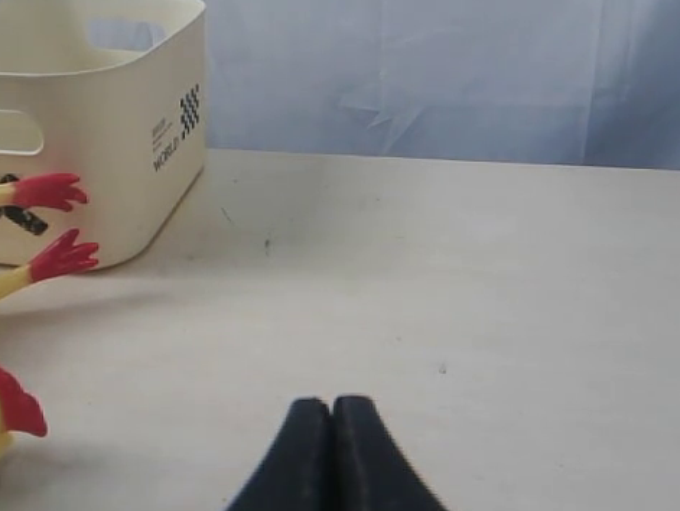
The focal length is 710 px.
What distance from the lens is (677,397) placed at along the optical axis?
0.40m

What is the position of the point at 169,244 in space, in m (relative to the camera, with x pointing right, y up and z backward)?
(-0.126, 0.008, -0.525)

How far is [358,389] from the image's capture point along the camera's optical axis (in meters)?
0.39

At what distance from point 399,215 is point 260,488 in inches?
19.32

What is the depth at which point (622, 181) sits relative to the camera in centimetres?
63.4

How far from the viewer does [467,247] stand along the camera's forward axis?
528mm

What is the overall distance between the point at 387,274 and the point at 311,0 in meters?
0.35

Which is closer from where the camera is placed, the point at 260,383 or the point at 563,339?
the point at 260,383

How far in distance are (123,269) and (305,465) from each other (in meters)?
0.43

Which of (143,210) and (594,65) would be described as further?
(594,65)

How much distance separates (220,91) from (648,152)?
44.9 cm

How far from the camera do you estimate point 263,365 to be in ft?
1.34

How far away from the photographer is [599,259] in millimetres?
518

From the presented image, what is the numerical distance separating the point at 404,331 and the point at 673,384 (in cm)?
15.3

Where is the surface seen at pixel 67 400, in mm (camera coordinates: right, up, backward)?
(-146, -78, -382)

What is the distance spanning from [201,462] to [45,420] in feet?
0.25

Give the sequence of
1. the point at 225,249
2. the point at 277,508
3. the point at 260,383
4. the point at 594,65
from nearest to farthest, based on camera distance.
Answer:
1. the point at 277,508
2. the point at 260,383
3. the point at 225,249
4. the point at 594,65

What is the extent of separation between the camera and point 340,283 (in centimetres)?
48.4

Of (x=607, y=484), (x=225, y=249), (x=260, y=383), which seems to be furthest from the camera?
(x=225, y=249)

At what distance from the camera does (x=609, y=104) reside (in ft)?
2.32

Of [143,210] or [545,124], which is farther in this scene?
[545,124]

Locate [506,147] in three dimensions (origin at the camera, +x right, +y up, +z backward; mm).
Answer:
(173, 112, -744)

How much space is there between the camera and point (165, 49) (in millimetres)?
485
